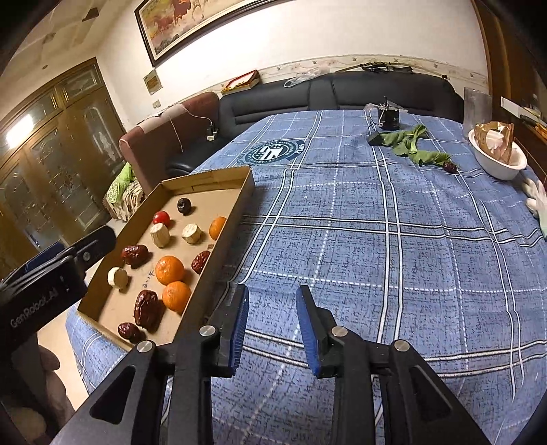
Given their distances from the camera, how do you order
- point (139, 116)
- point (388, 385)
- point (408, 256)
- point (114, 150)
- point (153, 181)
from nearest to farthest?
point (388, 385), point (408, 256), point (153, 181), point (139, 116), point (114, 150)

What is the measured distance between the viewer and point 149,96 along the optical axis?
76.47 inches

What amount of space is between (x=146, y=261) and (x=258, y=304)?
0.197 m

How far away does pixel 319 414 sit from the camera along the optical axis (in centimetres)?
11.0

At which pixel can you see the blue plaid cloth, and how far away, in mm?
[393,240], 208 mm

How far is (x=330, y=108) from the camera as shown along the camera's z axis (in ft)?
3.675

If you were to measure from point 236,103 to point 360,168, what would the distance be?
59.30 inches

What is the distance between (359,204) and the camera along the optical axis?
260mm

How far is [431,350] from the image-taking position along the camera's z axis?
114 millimetres

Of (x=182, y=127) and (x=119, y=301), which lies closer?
(x=119, y=301)

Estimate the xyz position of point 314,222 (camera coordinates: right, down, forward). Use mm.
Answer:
(55, -17, 259)

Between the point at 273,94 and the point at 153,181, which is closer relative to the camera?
the point at 273,94

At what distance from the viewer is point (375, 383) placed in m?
0.111

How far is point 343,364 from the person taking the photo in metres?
0.059

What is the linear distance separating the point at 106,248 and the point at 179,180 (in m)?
0.297

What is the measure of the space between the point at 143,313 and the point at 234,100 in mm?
1704

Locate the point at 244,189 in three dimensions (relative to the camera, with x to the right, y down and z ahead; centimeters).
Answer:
(-3.7, -6.8, 29.7)

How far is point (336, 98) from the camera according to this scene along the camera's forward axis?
1.069m
